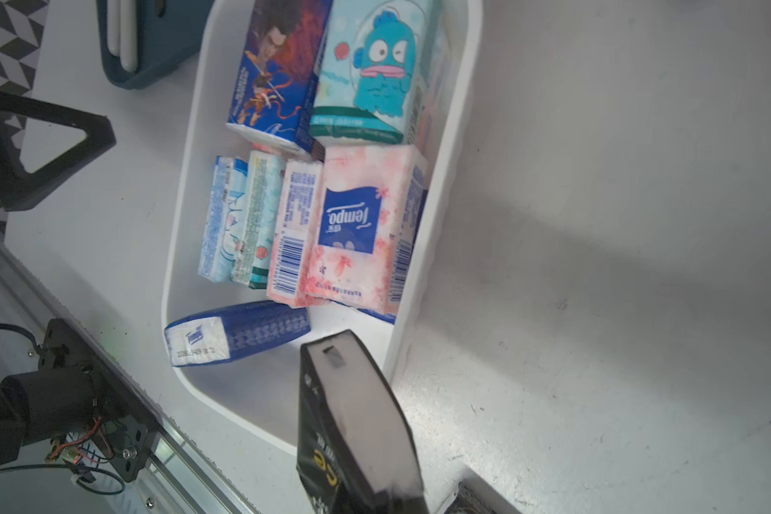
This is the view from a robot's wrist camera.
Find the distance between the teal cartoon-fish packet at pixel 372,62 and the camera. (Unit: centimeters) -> Approximately 15.5 cm.
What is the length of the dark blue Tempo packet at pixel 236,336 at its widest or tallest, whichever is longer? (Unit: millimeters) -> Approximately 90 mm.
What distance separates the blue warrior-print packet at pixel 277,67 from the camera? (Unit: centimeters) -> Approximately 17.9 cm.
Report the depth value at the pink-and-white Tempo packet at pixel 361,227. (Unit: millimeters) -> Approximately 156 mm.
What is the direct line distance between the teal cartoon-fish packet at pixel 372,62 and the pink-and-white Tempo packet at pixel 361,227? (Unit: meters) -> Approximately 0.071 m.
